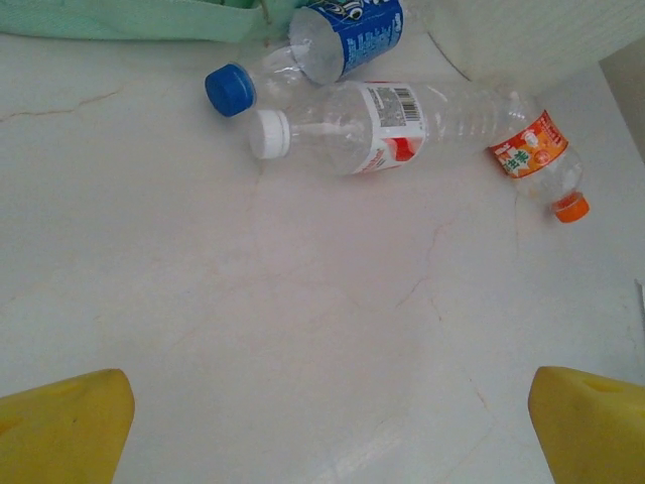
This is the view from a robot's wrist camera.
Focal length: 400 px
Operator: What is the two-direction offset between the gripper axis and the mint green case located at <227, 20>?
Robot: left: 67 millimetres and up: 91 millimetres
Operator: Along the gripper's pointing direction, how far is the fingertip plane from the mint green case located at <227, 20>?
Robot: 232 millimetres
